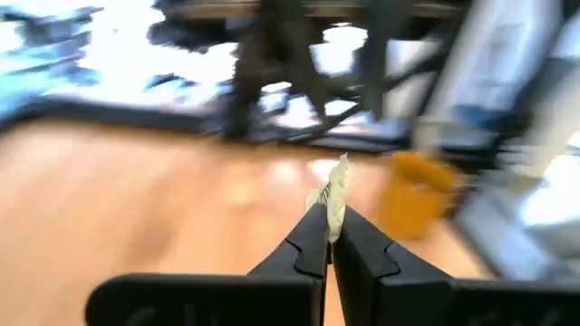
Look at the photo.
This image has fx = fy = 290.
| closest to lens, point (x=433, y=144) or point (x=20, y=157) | Point (x=20, y=157) |
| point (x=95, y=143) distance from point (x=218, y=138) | 21.1 centimeters |
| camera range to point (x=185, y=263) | 33.1 centimeters |
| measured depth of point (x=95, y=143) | 49.1 centimeters |
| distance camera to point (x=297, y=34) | 17.2 centimeters |
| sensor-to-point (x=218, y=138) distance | 59.5 centimeters |
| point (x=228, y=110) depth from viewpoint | 56.4 centimeters |
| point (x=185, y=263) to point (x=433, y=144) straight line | 65.2 centimeters |
